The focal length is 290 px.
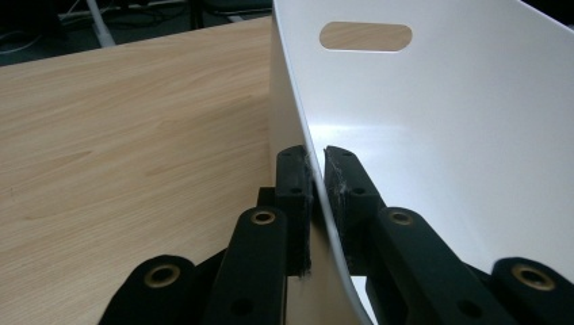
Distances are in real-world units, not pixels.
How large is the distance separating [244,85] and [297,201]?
12.32 inches

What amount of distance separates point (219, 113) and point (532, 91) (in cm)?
27.6

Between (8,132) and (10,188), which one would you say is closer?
(10,188)

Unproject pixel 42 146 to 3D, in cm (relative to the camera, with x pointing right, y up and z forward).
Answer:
(-23.0, 1.5, 27.4)

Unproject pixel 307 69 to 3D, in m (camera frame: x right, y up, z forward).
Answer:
(0.019, 0.085, 0.269)

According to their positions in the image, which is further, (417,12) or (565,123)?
(417,12)

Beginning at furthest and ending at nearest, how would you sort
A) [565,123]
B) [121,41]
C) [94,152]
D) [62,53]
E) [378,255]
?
[121,41], [62,53], [94,152], [565,123], [378,255]

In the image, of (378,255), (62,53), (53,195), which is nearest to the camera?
(378,255)

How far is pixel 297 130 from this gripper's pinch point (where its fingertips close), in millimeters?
22

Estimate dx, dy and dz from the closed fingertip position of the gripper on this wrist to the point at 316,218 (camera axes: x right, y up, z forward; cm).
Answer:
(-0.1, -0.9, -2.8)

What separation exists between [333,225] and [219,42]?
16.74 inches

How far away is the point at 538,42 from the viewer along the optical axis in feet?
0.659

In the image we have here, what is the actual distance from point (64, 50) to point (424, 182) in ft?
6.068

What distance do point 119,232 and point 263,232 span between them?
20.2 cm

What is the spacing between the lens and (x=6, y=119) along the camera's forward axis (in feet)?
0.965

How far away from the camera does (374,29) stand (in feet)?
1.692

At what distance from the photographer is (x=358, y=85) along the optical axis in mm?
284

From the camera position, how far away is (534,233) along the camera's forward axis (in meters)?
0.205

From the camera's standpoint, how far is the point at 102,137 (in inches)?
11.33

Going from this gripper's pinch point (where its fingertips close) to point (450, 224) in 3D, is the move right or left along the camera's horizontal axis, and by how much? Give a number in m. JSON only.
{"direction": "right", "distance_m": 0.124}

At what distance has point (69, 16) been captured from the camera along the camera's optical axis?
158.3 cm

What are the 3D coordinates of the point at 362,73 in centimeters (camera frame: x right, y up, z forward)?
(7.1, 8.4, 27.7)

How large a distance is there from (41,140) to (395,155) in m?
0.341

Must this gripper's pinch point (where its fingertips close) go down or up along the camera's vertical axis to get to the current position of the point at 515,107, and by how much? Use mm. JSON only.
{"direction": "up", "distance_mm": 48}

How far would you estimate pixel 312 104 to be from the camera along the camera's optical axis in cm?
29.6

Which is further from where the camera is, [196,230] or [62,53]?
[62,53]

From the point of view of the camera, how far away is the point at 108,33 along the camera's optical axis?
1545 mm
